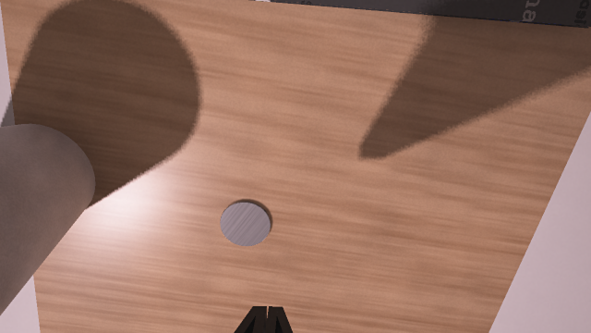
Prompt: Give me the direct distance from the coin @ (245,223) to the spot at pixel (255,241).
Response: Looks like 12mm.

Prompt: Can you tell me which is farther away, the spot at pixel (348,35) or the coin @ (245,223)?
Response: The coin @ (245,223) is more distant.

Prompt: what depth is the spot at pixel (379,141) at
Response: Roughly 166mm.

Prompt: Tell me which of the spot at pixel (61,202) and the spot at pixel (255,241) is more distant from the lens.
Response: The spot at pixel (255,241) is more distant.

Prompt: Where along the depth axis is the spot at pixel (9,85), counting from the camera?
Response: Roughly 159mm.

